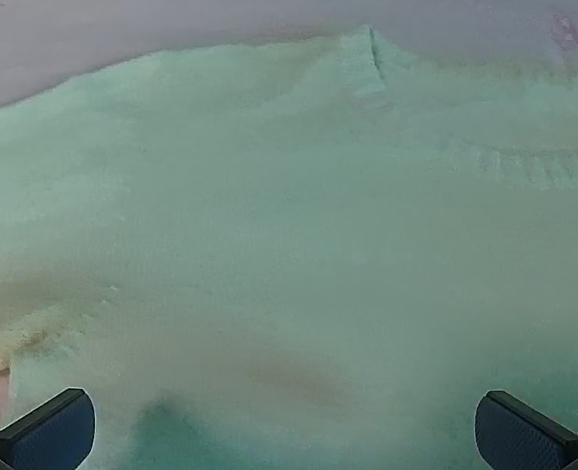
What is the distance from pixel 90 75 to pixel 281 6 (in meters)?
0.11

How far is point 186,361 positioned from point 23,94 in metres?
0.18

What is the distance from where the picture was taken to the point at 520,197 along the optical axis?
0.21 m

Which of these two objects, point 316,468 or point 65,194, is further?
point 65,194

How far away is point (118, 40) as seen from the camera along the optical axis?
0.29 meters

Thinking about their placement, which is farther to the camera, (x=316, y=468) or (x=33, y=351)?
(x=33, y=351)

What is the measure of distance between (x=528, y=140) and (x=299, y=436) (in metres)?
0.15

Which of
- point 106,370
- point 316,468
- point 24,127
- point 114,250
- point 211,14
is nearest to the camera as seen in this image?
point 316,468

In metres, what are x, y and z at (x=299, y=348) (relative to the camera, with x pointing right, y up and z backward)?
(0.003, -0.036, -0.184)

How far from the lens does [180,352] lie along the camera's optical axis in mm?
185

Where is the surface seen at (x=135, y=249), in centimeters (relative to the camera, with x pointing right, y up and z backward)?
(-5.6, -0.5, -20.9)

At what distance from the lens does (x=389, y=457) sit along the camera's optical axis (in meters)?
0.16

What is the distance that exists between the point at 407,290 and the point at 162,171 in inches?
4.23

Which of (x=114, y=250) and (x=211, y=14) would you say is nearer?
(x=114, y=250)

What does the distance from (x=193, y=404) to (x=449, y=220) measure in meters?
0.11

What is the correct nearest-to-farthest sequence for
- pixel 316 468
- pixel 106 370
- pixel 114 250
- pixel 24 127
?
pixel 316 468 < pixel 106 370 < pixel 114 250 < pixel 24 127

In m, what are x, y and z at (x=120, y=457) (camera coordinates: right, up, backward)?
(-0.053, -0.069, -0.166)

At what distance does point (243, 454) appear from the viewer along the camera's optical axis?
165 mm

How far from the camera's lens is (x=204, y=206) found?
0.717 ft

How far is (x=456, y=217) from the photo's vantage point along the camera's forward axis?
0.21 metres

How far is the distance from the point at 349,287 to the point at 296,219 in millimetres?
34

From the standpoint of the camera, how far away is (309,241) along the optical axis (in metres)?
0.21

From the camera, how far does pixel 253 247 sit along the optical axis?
20.6 cm
